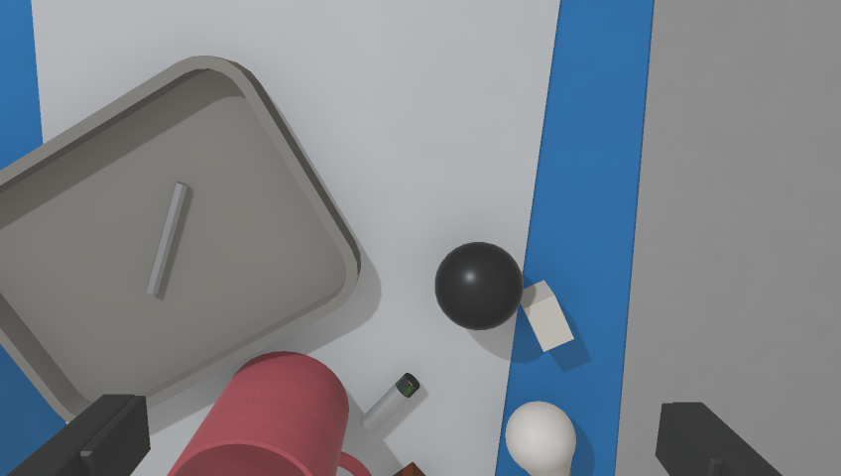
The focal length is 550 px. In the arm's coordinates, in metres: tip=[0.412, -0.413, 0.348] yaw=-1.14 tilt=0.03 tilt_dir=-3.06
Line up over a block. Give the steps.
Block: at (545, 315)
Where the gripper would land: (414, 188)
Gap right in the image ≈ 0.086 m
Gap up in the image ≈ -0.076 m
Image right, in the arm's axes = (cos(yaw), sin(yaw)) = (cos(-1.14), sin(-1.14)) = (0.418, -0.909)
Image up, in the arm's axes = (-sin(yaw), cos(yaw)) = (0.909, 0.418)
Move = gap right * image right + gap up * image up = 0.086 * (0.418, -0.909) + (-0.076) * (0.909, 0.418) = (-0.033, -0.110) m
New position = tip + move = (0.412, -0.413) + (-0.033, -0.110) = (0.379, -0.523) m
Distance to move = sqrt((-0.033)^2 + (-0.110)^2) = 0.115 m
Lined up already (within 0.02 m)? 0.115 >= 0.02, so no
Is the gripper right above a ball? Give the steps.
Ball: at (479, 286)
Where the gripper would land: (414, 188)
Gap right in the image ≈ 0.040 m
Gap up in the image ≈ -0.048 m
Image right, in the arm's axes = (cos(yaw), sin(yaw)) = (cos(-1.14), sin(-1.14)) = (0.418, -0.909)
Image up, in the arm's axes = (-sin(yaw), cos(yaw)) = (0.909, 0.418)
Move = gap right * image right + gap up * image up = 0.040 * (0.418, -0.909) + (-0.048) * (0.909, 0.418) = (-0.027, -0.056) m
New position = tip + move = (0.412, -0.413) + (-0.027, -0.056) = (0.385, -0.469) m
Distance to move = sqrt((-0.027)^2 + (-0.056)^2) = 0.062 m
Lined up (within 0.02 m)? 0.062 >= 0.02, so no
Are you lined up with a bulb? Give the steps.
Bulb: at (541, 439)
Where the gripper would land: (414, 188)
Gap right in the image ≈ 0.087 m
Gap up in the image ≈ -0.158 m
Image right, in the arm's axes = (cos(yaw), sin(yaw)) = (cos(-1.14), sin(-1.14)) = (0.418, -0.909)
Image up, in the arm's axes = (-sin(yaw), cos(yaw)) = (0.909, 0.418)
Move = gap right * image right + gap up * image up = 0.087 * (0.418, -0.909) + (-0.158) * (0.909, 0.418) = (-0.107, -0.145) m
New position = tip + move = (0.412, -0.413) + (-0.107, -0.145) = (0.305, -0.558) m
Distance to move = sqrt((-0.107)^2 + (-0.145)^2) = 0.180 m
Lined up (within 0.02 m)? 0.180 >= 0.02, so no
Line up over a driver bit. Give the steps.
Driver bit: at (166, 237)
Where the gripper would land: (414, 188)
Gap right in the image ≈ -0.164 m
Gap up in the image ≈ -0.034 m
Image right, in the arm's axes = (cos(yaw), sin(yaw)) = (cos(-1.14), sin(-1.14)) = (0.418, -0.909)
Image up, in the arm's axes = (-sin(yaw), cos(yaw)) = (0.909, 0.418)
Move = gap right * image right + gap up * image up = -0.164 * (0.418, -0.909) + (-0.034) * (0.909, 0.418) = (-0.099, 0.135) m
New position = tip + move = (0.412, -0.413) + (-0.099, 0.135) = (0.313, -0.278) m
Distance to move = sqrt((-0.099)^2 + 0.135^2) = 0.167 m
Lined up already (within 0.02 m)? 0.167 >= 0.02, so no
